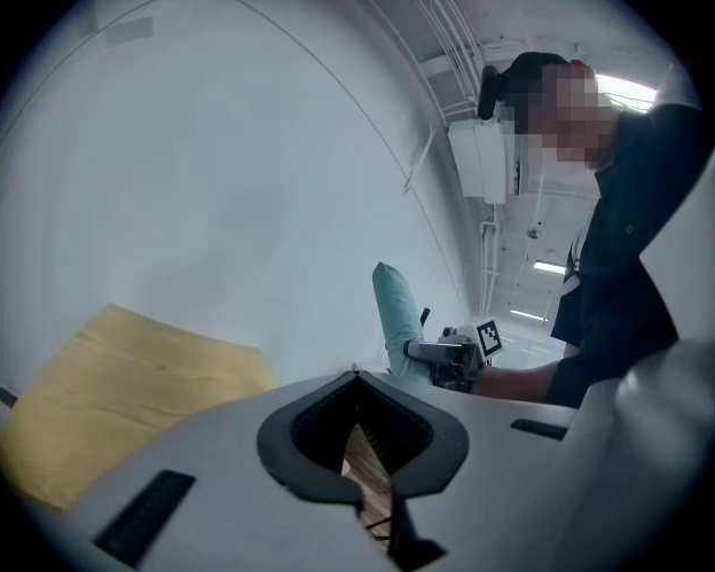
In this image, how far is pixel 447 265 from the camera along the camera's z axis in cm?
230.1

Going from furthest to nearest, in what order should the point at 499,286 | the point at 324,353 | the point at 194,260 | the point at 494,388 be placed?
the point at 499,286
the point at 324,353
the point at 194,260
the point at 494,388

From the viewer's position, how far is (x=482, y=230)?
2.139 metres

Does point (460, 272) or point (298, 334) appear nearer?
point (298, 334)

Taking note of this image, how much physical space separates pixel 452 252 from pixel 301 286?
2.342 metres

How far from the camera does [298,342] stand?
835mm

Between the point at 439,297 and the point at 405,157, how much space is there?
1808 mm

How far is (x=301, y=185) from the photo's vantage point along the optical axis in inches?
26.63

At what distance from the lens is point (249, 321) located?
64.2 cm

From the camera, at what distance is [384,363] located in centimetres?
155.2

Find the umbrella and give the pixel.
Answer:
(394, 316)

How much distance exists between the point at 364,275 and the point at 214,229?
0.824 meters

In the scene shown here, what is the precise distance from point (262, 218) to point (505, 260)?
535.9cm

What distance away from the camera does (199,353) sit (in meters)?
0.413

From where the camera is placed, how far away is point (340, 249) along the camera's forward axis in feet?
2.985

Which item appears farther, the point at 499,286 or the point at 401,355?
the point at 499,286

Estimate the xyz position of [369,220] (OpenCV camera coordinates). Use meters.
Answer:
(0.074, -0.401, 1.017)

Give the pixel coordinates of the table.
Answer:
[125, 392]

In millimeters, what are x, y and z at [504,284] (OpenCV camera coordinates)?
(4883, -23, 4750)
